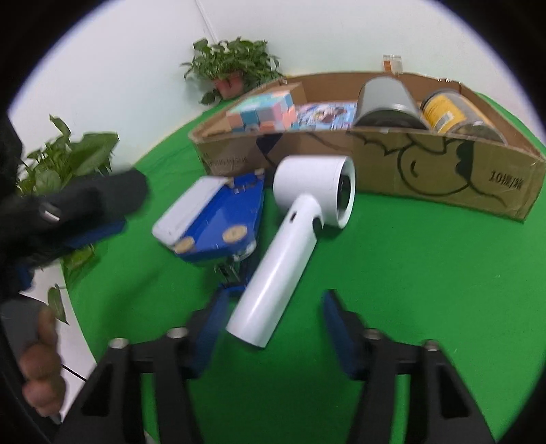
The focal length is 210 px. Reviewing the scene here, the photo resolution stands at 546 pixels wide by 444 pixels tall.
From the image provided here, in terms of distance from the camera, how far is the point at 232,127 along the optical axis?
0.203 metres

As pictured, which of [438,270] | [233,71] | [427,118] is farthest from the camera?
[233,71]

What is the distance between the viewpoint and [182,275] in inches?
7.19

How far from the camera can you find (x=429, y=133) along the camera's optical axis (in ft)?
0.350

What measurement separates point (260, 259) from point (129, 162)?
75.6 centimetres

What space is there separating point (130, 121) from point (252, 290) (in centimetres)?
83.4

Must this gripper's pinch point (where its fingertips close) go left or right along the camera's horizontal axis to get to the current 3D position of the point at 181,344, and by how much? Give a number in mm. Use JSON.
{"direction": "left", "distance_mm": 38}

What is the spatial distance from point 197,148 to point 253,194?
0.115 metres

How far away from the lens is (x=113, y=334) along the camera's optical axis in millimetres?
154

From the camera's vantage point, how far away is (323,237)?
164mm

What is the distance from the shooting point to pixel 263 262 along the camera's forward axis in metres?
0.129

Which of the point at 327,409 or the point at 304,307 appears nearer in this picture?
the point at 327,409

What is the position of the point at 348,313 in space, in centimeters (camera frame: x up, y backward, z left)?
(-3.7, -9.0, -3.5)

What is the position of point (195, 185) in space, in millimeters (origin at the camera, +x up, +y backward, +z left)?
(64, -251, 101)

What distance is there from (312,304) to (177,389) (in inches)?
3.99

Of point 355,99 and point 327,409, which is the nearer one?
point 327,409

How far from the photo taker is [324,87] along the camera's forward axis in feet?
1.245

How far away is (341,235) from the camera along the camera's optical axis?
0.160 m

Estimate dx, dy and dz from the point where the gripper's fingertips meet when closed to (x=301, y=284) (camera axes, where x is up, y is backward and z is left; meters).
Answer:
(0.002, -0.014, -0.018)

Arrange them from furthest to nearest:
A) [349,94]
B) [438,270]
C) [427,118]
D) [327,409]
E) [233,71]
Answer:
[233,71], [349,94], [427,118], [438,270], [327,409]

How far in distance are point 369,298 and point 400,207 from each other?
0.300 ft

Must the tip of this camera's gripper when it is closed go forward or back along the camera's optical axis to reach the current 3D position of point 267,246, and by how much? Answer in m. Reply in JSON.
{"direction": "forward", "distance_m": 0.045}

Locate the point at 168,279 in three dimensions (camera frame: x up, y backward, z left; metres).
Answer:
(-0.044, -0.184, 0.104)

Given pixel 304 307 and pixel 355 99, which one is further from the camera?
pixel 355 99

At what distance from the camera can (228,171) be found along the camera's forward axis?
23.7 cm

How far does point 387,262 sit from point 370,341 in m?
0.081

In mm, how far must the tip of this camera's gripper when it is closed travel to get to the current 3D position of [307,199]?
66
